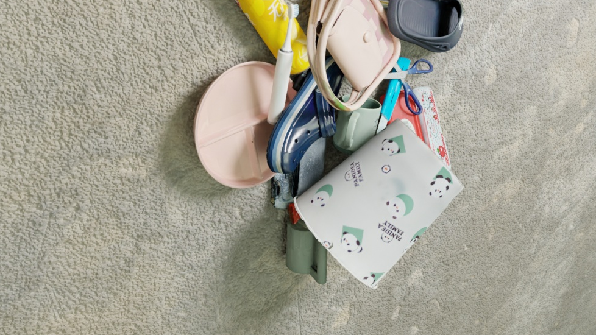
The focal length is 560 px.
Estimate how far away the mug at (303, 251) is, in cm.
115.6
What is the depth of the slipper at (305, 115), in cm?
101.6
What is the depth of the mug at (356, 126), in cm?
111.7
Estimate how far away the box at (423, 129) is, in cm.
121.2
